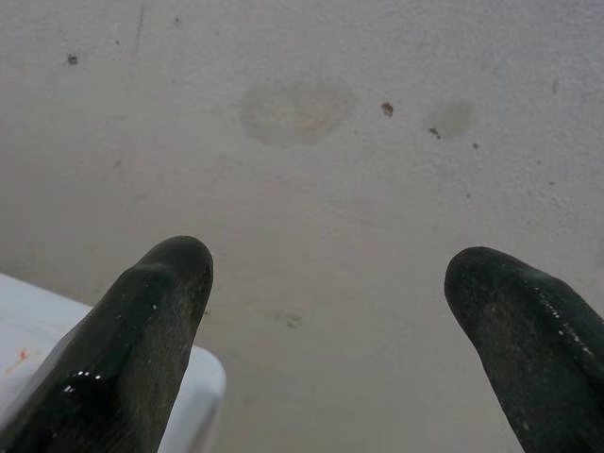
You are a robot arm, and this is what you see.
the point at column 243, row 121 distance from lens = 12 in
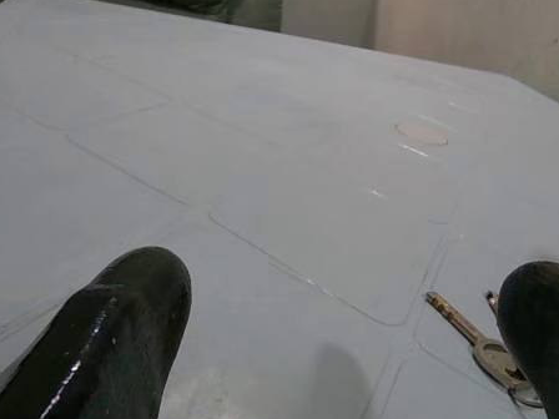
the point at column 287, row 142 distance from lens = 14 in
